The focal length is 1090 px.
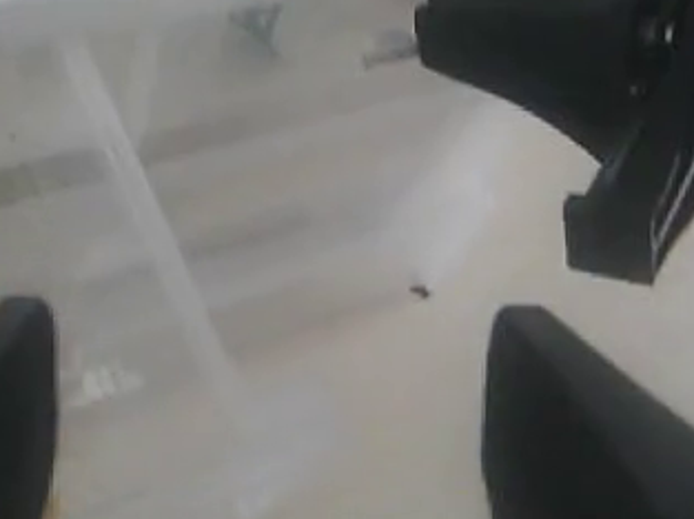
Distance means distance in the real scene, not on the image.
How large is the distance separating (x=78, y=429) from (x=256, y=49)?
0.198m

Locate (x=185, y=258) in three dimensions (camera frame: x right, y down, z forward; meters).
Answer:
(-0.058, 0.000, 0.391)

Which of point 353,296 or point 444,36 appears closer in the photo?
point 444,36

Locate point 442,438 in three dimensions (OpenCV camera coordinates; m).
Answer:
(0.040, 0.075, 0.481)

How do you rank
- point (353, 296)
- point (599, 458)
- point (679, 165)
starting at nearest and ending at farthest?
point (599, 458), point (679, 165), point (353, 296)

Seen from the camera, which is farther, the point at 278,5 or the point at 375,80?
the point at 375,80

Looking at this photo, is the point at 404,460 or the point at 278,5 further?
the point at 404,460

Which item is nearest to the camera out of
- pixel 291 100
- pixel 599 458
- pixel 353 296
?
pixel 599 458

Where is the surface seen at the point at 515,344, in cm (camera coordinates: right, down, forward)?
(1.7, 0.8, 11.1)

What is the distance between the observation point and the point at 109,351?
1.364ft

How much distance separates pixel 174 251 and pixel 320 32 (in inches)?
4.01

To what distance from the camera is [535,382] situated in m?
0.106

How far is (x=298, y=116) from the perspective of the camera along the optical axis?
1.149ft

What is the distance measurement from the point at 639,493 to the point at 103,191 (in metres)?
0.265

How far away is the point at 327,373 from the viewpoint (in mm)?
483

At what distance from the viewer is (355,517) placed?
0.451m

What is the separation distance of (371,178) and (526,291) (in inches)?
6.01

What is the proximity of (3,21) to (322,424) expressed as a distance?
0.896 ft

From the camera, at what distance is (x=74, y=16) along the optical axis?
0.241 m

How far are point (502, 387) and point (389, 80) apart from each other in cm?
25.6

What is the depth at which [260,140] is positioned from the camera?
0.351 m

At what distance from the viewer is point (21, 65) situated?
0.849 ft

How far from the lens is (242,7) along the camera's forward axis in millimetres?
271
